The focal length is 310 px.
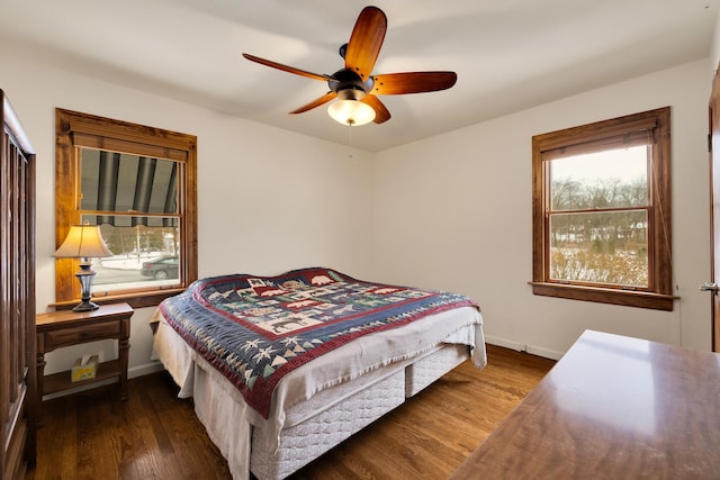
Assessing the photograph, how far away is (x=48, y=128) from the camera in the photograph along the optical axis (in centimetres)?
237

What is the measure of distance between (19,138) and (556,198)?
12.6 feet

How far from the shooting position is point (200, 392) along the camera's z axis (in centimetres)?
185

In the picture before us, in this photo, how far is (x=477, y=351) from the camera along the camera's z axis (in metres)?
2.65

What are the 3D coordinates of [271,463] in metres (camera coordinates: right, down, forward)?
(-0.39, 0.99, 1.38)

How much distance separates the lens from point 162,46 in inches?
82.5

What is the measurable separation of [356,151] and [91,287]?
3347mm

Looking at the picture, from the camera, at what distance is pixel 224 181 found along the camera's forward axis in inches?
127

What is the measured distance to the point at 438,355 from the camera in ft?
7.70

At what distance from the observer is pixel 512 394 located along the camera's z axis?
2.39 metres

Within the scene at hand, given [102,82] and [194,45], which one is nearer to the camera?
[194,45]

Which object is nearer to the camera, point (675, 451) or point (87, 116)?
point (675, 451)

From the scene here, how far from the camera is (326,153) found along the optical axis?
415 centimetres

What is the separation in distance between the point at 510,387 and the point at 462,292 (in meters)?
1.31

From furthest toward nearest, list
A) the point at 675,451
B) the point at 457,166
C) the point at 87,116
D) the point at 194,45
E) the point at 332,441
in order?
the point at 457,166, the point at 87,116, the point at 194,45, the point at 332,441, the point at 675,451

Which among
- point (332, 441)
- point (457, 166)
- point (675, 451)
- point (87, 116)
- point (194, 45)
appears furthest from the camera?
point (457, 166)

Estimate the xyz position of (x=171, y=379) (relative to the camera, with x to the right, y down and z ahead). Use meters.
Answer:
(-1.62, 1.20, 2.70)

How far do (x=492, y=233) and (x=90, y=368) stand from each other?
3744 millimetres

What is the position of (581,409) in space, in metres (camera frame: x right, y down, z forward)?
(0.52, 0.40, 0.73)

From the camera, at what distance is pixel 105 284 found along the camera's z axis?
268cm

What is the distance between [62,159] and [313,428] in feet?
8.93

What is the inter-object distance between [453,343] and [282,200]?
2.44 m

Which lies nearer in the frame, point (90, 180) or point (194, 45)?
point (194, 45)
